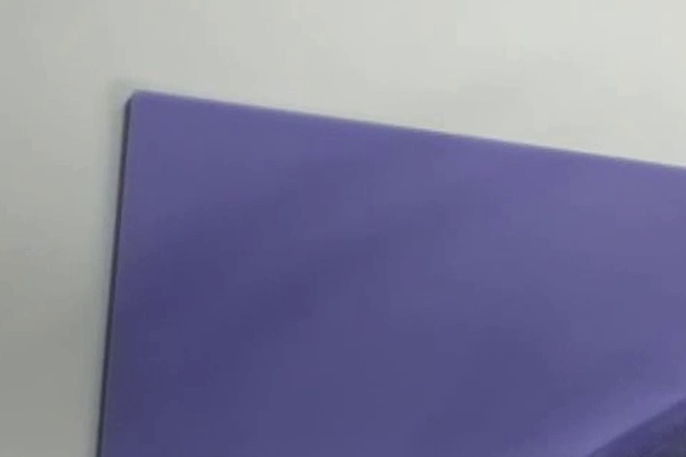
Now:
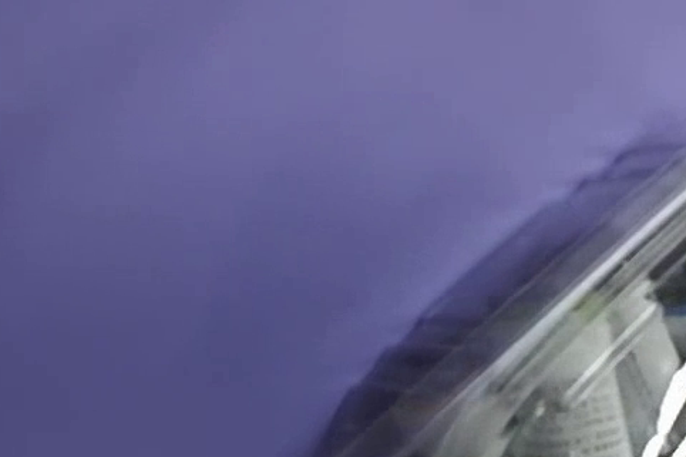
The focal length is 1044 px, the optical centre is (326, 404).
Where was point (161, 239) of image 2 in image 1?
[401, 363]
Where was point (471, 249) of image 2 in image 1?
[633, 415]
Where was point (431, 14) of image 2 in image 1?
[630, 235]
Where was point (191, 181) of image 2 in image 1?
[431, 326]
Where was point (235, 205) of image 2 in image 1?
[459, 348]
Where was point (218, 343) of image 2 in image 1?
[426, 447]
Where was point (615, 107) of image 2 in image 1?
out of view
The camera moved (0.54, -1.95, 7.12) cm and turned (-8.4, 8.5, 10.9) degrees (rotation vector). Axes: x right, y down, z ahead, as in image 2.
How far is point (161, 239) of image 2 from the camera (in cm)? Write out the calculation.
Same point in image 1: (401, 363)
Lens distortion: small
Without the rotation = (401, 363) rotated by (8.4, -8.5, -10.9) degrees = (222, 209)
Parallax in x = 222 − 161 = 61 px
Pixels from centre = 222 − 326 = -104 px
Depth = (focal length × move right − pixels from centre × move ahead) / parallax = (1044 × 0.54 − (-104) × 7.12) / 61 = (563.76 − (-740.48)) / 61 = 1304.24 / 61 = 21.4 cm
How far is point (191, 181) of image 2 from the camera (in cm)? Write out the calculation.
Same point in image 1: (431, 326)
Lens distortion: small
Without the rotation = (431, 326) rotated by (8.4, -8.5, -10.9) degrees = (245, 166)
Parallax in x = 245 − 191 = 54 px
Pixels from centre = 245 − 326 = -81 px
Depth = (focal length × move right − pixels from centre × move ahead) / parallax = (1044 × 0.54 − (-81) × 7.12) / 54 = (563.76 − (-576.72)) / 54 = 1140.48 / 54 = 21.1 cm
